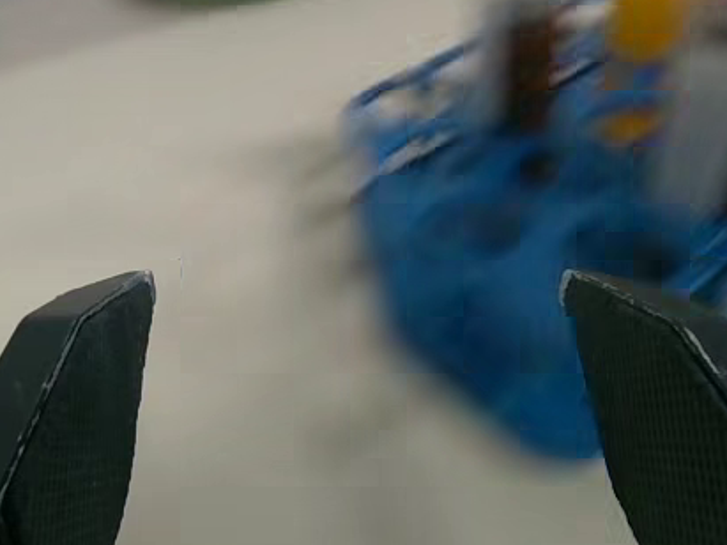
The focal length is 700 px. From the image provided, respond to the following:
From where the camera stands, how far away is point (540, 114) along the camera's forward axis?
0.224 metres

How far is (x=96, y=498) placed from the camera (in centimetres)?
7.5

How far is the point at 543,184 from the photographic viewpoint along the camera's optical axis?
0.216m

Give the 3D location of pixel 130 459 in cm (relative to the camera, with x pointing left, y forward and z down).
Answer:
(3.0, 8.7, 2.4)

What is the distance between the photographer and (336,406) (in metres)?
0.191

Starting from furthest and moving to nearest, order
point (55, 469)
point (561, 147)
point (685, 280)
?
point (561, 147) → point (685, 280) → point (55, 469)

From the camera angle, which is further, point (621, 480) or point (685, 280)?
point (685, 280)

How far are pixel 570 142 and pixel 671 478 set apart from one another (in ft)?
0.536

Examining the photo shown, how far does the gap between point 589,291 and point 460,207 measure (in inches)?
4.16

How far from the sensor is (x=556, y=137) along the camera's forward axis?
22.7 cm

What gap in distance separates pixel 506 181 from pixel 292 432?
0.319ft

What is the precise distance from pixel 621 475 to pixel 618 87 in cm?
20.6

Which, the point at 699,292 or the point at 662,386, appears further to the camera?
the point at 699,292

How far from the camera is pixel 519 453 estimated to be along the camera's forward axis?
0.588 feet

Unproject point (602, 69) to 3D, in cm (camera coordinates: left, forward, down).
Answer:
(-8.8, 26.3, -7.5)

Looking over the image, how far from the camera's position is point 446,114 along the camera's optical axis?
0.763 feet

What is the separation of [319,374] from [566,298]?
104 millimetres

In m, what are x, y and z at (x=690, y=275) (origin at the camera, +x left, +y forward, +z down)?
(-0.076, 0.172, 0.000)

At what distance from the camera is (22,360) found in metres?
0.069

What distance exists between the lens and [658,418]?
82 mm

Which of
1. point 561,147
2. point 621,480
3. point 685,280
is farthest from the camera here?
point 561,147

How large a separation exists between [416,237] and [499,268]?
0.027 m
